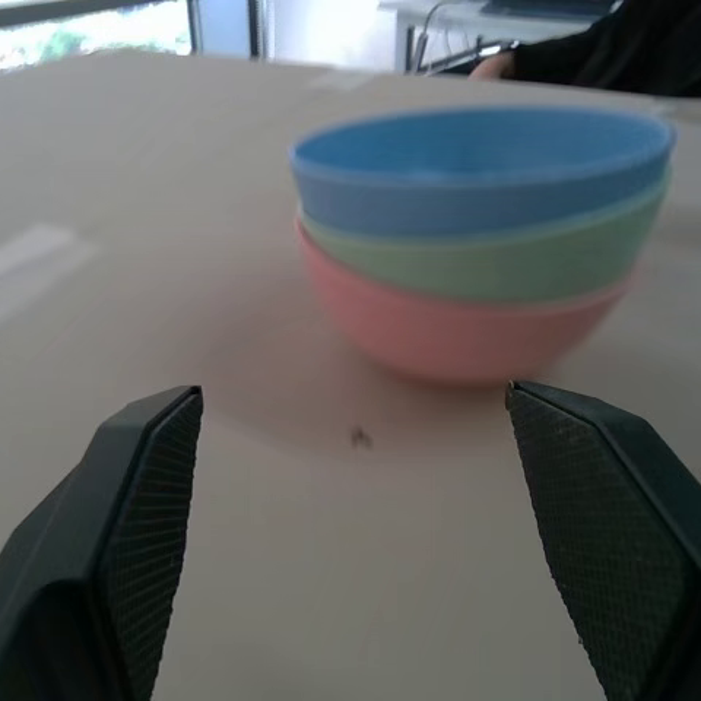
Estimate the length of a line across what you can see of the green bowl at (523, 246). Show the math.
Physical size: about 10.6 cm
Endpoints: (342, 263), (646, 236)
Size in the image = sqrt((646 - 342)^2 + (263 - 236)^2) = 305 px
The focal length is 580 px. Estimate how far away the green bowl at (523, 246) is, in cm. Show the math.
Distance from the camera = focal length * physical size / size in the image = 580 * 10.6 / 305 = 20.2 cm
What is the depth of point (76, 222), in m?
0.364
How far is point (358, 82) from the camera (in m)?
0.667
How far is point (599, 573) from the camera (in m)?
0.072
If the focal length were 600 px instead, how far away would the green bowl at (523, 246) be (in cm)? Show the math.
Distance from the camera = focal length * physical size / size in the image = 600 * 10.6 / 305 = 20.9 cm
